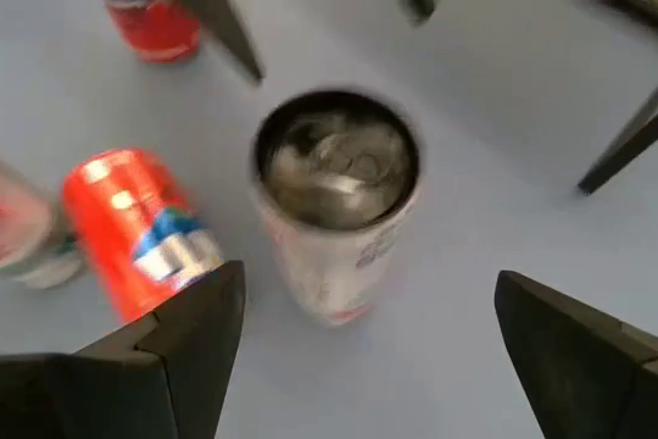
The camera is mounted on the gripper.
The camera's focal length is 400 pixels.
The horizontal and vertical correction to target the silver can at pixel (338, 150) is 1.1 cm left and 3.2 cm up.
